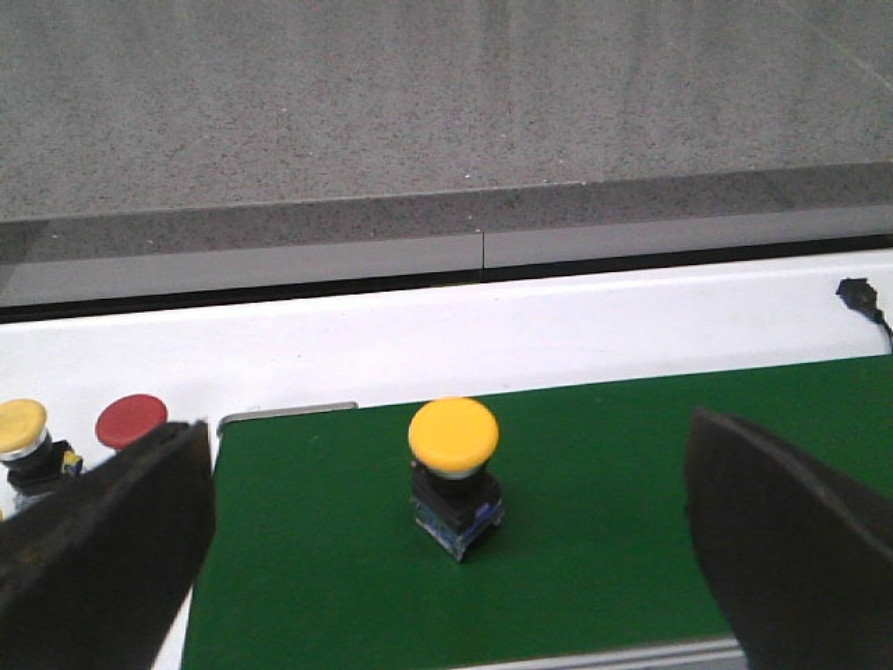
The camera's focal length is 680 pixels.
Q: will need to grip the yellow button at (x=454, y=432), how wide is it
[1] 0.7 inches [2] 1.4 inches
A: 2
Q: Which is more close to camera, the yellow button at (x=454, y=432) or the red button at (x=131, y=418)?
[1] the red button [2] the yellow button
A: 2
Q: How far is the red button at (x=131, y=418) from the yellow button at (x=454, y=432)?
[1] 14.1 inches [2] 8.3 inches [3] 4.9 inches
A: 2
